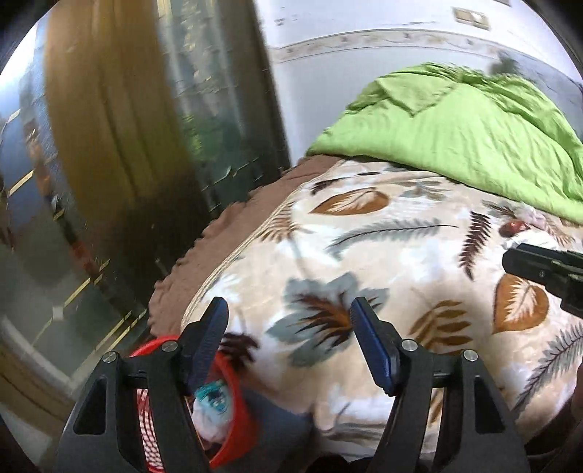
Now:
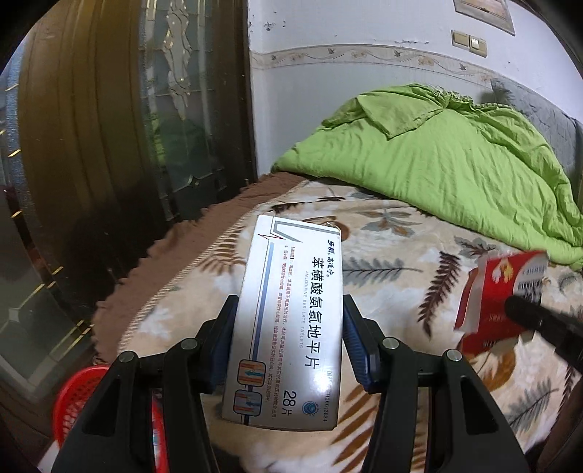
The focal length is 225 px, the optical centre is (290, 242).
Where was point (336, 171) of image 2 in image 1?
[368, 149]
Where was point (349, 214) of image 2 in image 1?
[387, 184]
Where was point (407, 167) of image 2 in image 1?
[432, 139]
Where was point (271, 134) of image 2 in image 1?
[298, 123]
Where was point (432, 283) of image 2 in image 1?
[467, 236]
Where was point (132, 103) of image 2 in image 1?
[165, 103]
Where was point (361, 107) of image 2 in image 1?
[382, 89]
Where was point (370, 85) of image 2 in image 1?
[386, 68]
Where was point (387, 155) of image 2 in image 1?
[413, 130]
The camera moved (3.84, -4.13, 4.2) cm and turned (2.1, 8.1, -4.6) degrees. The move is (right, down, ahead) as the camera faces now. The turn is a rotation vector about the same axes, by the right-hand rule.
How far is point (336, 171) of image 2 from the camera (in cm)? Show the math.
In image 1: (368, 149)
Lens distortion: too large to triangulate
Estimated depth ≈ 59.4 cm
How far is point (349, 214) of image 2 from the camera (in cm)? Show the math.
In image 1: (387, 184)
Lens distortion: too large to triangulate
Estimated depth ≈ 48.3 cm
